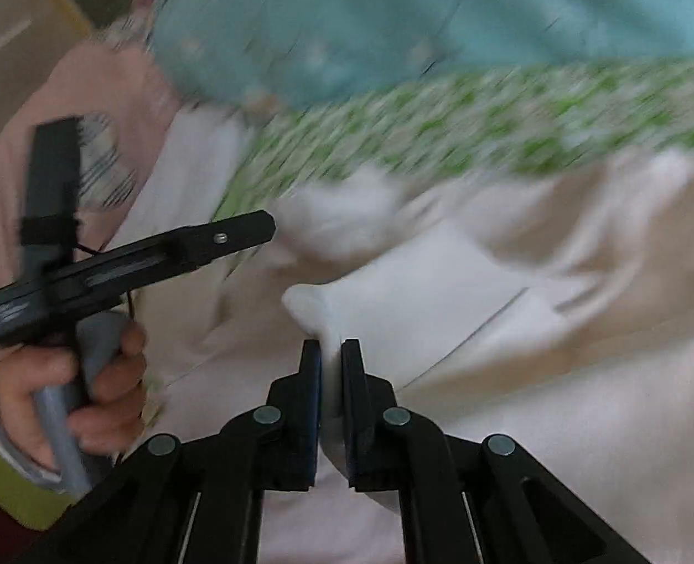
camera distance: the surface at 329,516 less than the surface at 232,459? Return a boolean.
False

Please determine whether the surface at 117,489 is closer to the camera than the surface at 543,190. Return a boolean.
True

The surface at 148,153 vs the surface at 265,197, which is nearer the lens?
The surface at 265,197

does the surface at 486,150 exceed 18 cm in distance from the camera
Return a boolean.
True

